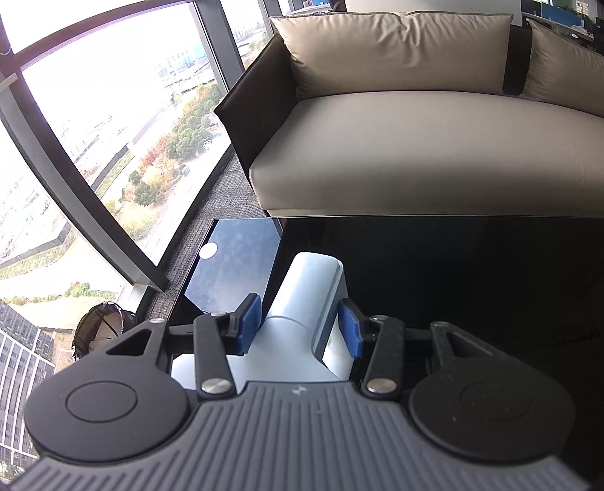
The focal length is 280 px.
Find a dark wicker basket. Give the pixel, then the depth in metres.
column 100, row 327, 0.772 m
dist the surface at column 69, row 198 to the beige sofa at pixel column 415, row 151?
About 1.094 m
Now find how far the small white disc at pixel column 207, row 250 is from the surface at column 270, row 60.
About 0.793 m
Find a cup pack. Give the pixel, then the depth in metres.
Not found
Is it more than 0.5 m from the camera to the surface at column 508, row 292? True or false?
False
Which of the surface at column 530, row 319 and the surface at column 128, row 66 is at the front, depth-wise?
The surface at column 530, row 319
